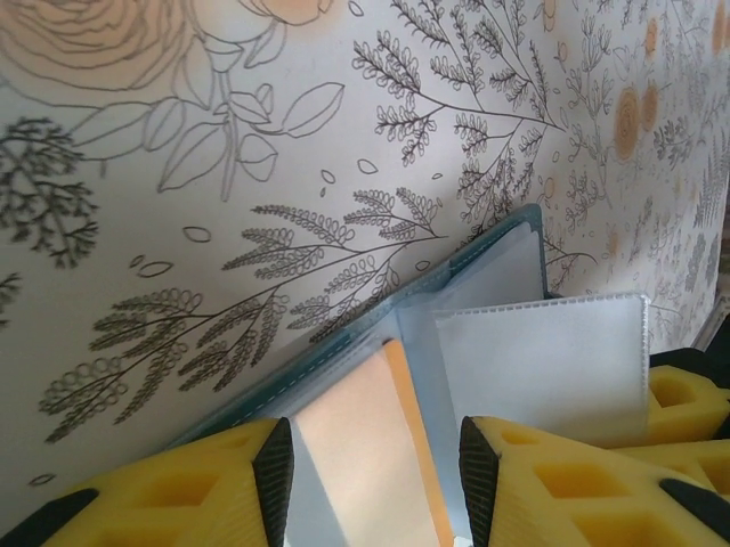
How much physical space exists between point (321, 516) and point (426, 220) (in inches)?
3.38

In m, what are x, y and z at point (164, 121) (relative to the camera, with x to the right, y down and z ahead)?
(-0.037, -0.028, 0.080)

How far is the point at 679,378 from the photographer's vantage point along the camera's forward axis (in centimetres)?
13.6

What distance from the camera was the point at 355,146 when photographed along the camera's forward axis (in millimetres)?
111

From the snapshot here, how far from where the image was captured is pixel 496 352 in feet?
0.418

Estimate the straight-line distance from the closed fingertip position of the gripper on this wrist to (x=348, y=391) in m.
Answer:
0.022

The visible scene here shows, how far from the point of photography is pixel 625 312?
0.113 m

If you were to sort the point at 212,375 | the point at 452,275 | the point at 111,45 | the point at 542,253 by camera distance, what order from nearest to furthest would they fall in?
1. the point at 111,45
2. the point at 212,375
3. the point at 452,275
4. the point at 542,253

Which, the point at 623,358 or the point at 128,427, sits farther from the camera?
the point at 623,358

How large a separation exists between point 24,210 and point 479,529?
9.4 cm

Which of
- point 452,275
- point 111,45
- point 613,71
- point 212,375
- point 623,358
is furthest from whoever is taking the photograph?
point 613,71

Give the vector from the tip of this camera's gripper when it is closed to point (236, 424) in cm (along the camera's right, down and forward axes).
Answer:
(-3.1, -0.1, 0.3)

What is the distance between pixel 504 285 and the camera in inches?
6.30

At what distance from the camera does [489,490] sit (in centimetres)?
7.4

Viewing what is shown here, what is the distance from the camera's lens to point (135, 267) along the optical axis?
8.0 cm

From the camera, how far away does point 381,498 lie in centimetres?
12.6

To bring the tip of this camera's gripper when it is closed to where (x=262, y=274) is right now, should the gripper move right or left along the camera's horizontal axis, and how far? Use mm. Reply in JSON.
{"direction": "left", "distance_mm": 25}

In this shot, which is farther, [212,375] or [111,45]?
[212,375]

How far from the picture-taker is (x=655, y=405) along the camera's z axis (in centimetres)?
12.9

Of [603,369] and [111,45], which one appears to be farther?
[603,369]

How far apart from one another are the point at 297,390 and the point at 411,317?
0.039m

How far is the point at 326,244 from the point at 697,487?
0.083 metres

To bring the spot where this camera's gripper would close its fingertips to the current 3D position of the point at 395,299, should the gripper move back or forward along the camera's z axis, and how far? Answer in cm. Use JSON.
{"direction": "forward", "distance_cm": 3.4}

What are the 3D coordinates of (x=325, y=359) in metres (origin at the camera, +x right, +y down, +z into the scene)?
(-0.011, 0.022, 0.113)

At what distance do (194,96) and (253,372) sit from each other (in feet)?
0.192

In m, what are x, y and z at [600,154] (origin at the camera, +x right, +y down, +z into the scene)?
(0.117, -0.061, 0.223)

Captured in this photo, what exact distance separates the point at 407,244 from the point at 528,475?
7.7cm
